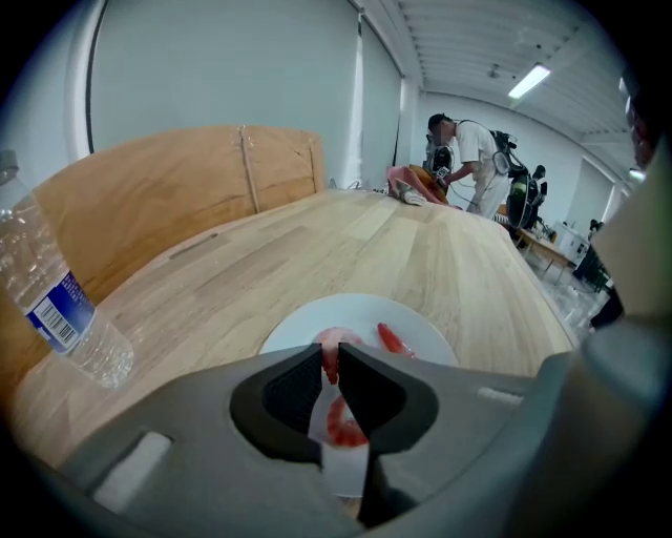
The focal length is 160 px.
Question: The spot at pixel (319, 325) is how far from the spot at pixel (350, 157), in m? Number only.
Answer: 1.652

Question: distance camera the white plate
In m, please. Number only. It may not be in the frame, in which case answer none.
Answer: 0.148

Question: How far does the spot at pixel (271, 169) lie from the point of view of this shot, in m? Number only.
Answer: 0.468

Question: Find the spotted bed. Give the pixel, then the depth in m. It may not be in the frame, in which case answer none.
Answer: none

